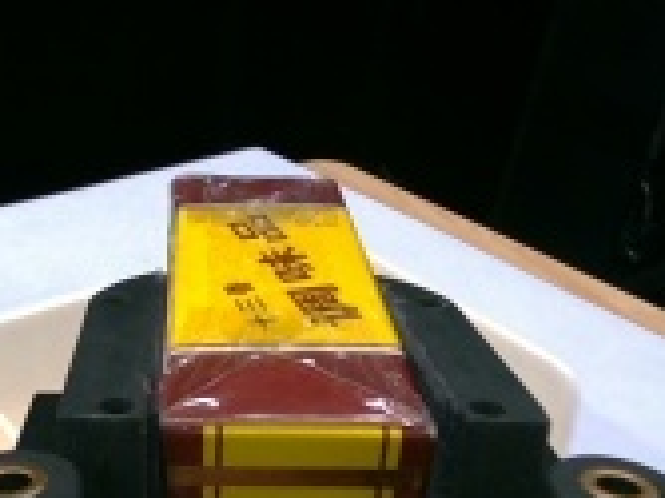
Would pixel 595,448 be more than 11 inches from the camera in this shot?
yes
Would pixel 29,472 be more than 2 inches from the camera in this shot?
yes
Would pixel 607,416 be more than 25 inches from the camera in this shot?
no
